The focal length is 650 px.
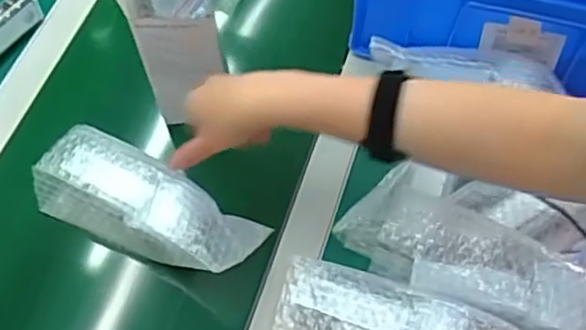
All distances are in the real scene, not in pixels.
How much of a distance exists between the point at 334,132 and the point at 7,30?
0.43 meters

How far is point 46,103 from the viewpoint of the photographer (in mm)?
1072

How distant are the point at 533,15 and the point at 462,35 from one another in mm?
81

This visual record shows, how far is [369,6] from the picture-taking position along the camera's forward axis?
0.66 m

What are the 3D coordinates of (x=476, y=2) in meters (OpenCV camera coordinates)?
(0.168, -0.149, 0.594)

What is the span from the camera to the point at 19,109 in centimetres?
68.0

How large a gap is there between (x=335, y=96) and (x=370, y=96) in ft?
0.09

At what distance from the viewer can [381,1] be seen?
0.65m

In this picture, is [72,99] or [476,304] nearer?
[476,304]

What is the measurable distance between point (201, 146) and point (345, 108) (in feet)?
0.42

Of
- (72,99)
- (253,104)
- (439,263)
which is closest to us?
(253,104)

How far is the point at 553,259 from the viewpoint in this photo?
0.54 meters

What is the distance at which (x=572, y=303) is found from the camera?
52.0 cm

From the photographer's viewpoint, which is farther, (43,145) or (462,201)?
(43,145)

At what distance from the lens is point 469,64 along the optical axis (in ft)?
2.10

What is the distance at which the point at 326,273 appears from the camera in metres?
0.56

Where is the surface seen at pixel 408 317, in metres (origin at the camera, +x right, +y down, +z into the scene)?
(0.094, 0.123, 0.526)

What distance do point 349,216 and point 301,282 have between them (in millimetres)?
81

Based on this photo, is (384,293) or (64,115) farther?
(64,115)

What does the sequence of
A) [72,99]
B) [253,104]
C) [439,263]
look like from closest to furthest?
[253,104] < [439,263] < [72,99]

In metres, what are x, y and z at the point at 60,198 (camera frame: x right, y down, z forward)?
(-0.216, 0.031, 0.612)

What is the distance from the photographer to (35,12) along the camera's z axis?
0.74m

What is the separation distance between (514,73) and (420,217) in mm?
198
